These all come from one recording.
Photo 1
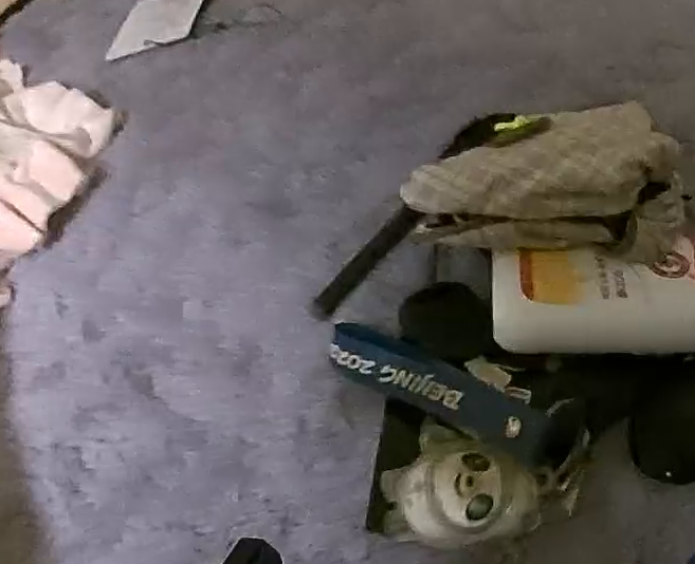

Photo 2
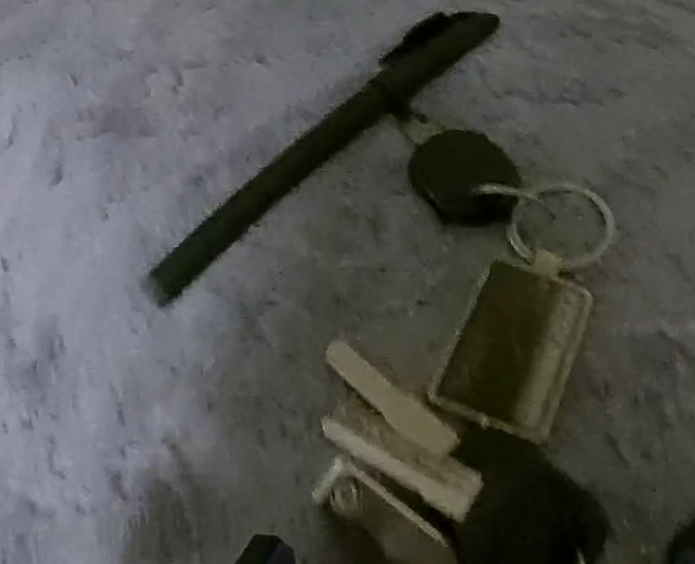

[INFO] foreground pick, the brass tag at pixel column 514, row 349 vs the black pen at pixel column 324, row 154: the brass tag
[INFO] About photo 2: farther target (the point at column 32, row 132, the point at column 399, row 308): the point at column 32, row 132
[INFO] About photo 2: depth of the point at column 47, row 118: 209mm
